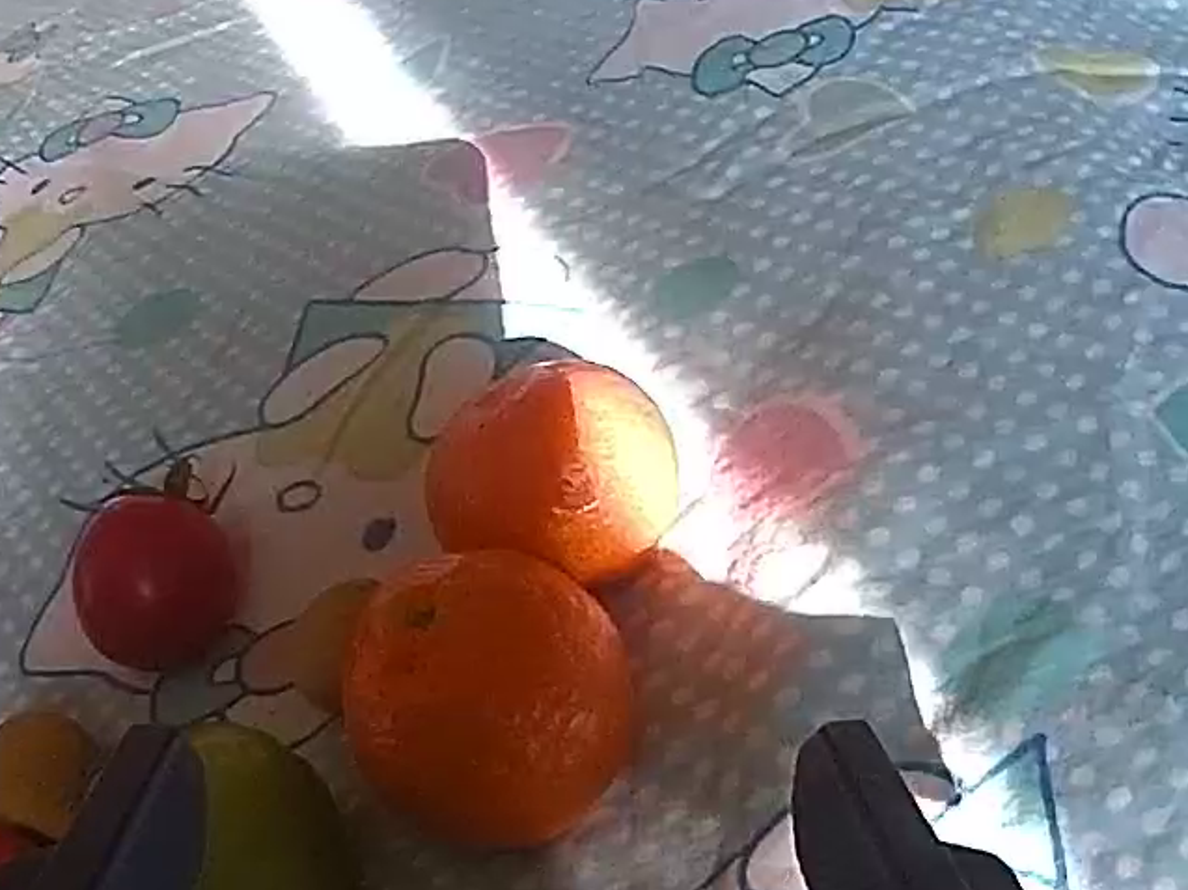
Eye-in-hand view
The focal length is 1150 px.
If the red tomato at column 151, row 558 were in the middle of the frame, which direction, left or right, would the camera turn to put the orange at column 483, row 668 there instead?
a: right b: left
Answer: a: right
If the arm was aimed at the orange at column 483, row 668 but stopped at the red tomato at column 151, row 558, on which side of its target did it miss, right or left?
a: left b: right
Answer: a: left
